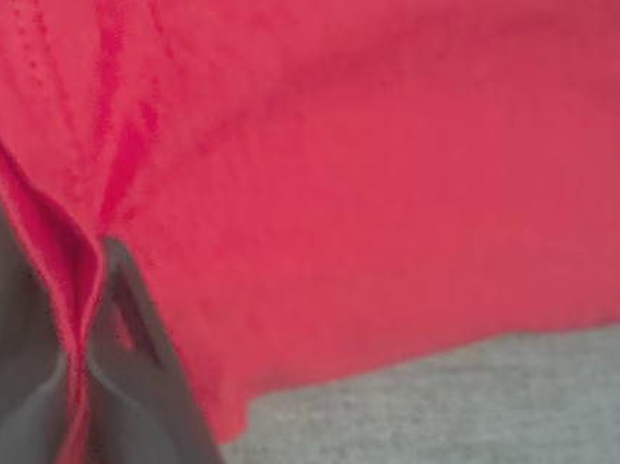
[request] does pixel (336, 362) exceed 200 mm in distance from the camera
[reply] No
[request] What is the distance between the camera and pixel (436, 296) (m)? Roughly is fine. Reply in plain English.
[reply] Pixel (436, 296) sits 0.13 m from the camera.
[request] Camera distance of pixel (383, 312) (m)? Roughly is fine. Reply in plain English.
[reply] Pixel (383, 312) has a depth from the camera of 0.12 m.
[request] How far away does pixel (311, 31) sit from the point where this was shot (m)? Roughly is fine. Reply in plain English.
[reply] The distance between the lens and pixel (311, 31) is 0.12 m.
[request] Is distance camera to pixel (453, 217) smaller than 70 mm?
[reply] No
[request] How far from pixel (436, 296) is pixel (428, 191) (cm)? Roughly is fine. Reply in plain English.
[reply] distance from pixel (428, 191) to pixel (436, 296) is roughly 2 cm
